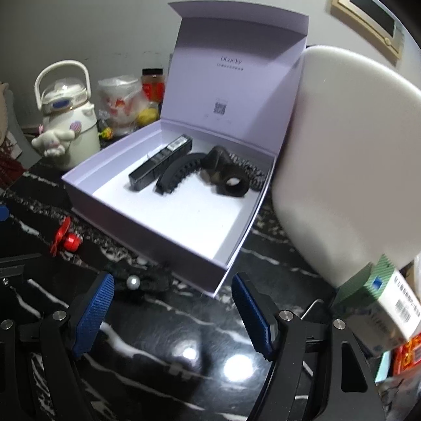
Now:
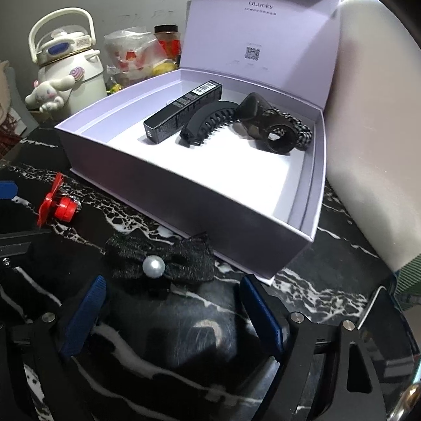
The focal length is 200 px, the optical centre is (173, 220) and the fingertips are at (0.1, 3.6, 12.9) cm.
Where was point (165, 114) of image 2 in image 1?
[144, 169]
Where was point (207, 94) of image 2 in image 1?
[179, 149]
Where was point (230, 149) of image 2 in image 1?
[194, 196]
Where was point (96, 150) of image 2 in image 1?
[90, 201]
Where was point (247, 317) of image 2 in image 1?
[197, 319]
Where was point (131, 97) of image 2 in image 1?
[119, 149]
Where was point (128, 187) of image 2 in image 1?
[115, 228]
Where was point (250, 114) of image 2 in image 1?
[212, 166]
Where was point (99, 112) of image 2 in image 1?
[93, 164]
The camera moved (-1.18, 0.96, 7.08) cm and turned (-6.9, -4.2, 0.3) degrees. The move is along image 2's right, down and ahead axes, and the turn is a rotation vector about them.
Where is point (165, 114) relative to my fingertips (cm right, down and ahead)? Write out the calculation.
Same point in image 1: (144, 169)
Lens distortion: too large to triangulate
Depth by eye ≈ 19.3 cm
Right of the camera ≈ -0.8 cm
Down from the camera ≈ -11.3 cm
Offset = (right, down, depth) - fingertips = (-0.8, -11.3, 19.3) - (0.1, 3.6, 12.9) = (-0.9, -14.9, 6.4) cm
Would the fingertips close on that exact spot? no
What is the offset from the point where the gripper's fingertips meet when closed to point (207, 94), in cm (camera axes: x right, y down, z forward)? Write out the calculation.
Same point in image 1: (179, 149)
Lens distortion: too large to triangulate
Depth by eye ≈ 20.5 cm
Right of the camera ≈ 4.1 cm
Down from the camera ≈ -15.2 cm
Offset = (right, down, depth) - fingertips = (4.1, -15.2, 20.5) - (0.1, 3.6, 12.9) = (4.0, -18.8, 7.6) cm
Would the fingertips close on that exact spot? no
